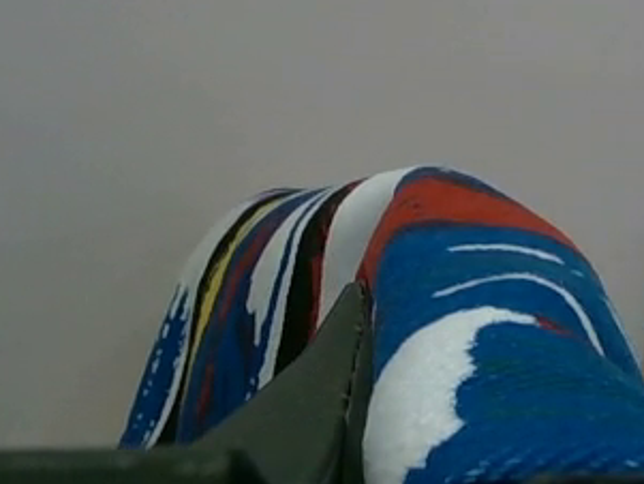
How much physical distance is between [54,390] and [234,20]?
16.3cm

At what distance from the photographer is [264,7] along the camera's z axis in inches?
13.52

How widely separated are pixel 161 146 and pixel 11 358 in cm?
9.7

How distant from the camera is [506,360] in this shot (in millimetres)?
86

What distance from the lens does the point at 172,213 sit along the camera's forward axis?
0.349 meters

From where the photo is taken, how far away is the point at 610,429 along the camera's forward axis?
0.237 feet

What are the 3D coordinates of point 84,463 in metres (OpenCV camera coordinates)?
(-0.010, 0.009, 0.036)

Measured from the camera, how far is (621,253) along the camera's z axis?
66.3 centimetres

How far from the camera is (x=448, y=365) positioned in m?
0.087

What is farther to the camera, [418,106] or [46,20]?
[418,106]

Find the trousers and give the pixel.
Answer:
[497,322]

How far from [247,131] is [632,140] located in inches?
14.30

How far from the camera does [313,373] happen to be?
10.0 centimetres

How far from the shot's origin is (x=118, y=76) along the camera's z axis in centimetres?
31.1

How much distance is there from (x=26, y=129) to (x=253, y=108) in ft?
0.320

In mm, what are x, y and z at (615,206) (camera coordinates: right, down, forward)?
(226, -27, 627)

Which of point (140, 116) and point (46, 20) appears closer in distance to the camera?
point (46, 20)

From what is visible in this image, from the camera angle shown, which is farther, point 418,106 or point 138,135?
point 418,106
